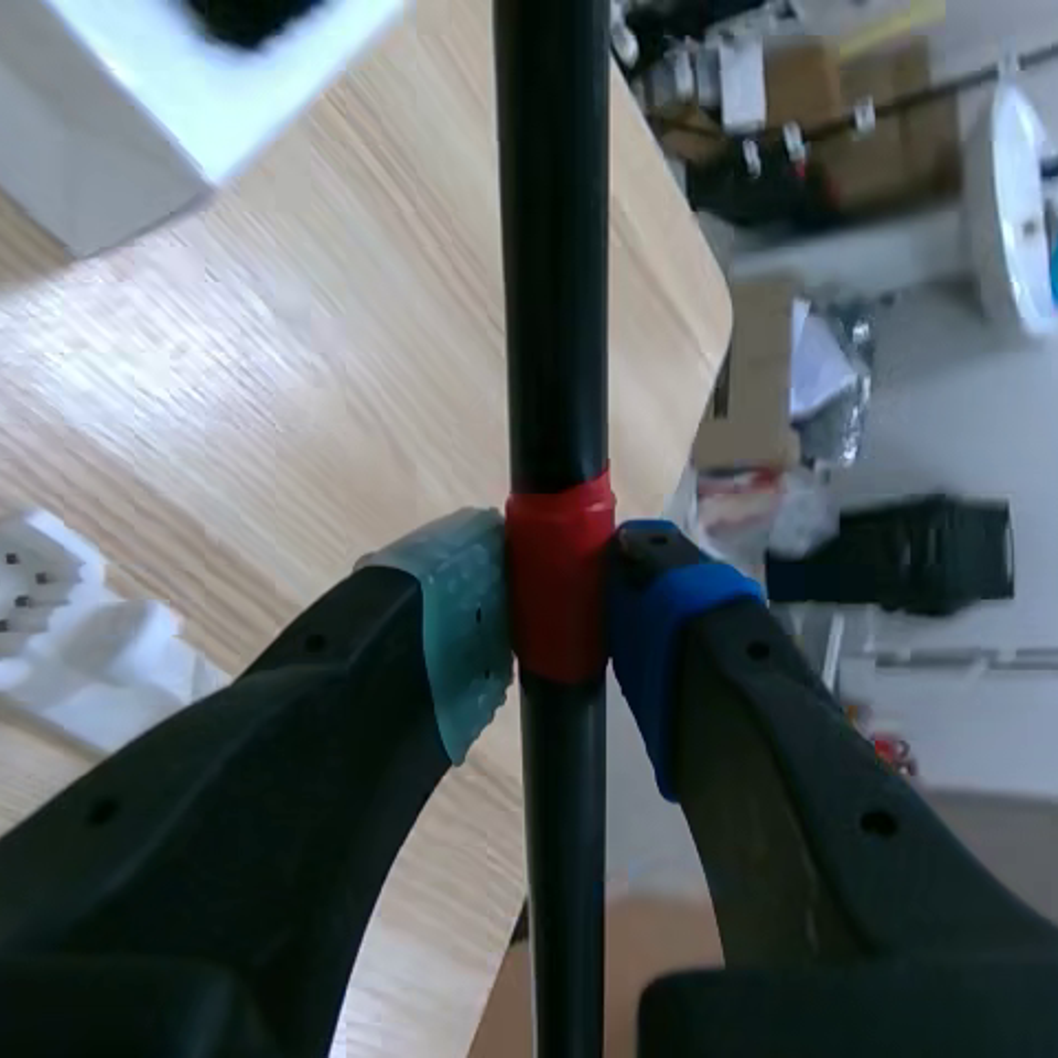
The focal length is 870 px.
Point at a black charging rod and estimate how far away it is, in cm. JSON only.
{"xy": [552, 219], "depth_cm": 9.0}
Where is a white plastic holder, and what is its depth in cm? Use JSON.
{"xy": [31, 605], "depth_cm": 23.5}
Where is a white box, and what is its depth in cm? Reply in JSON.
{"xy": [166, 91], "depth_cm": 21.5}
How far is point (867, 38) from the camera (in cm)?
207.8
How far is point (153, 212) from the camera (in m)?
0.235
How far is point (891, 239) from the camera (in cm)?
220.2
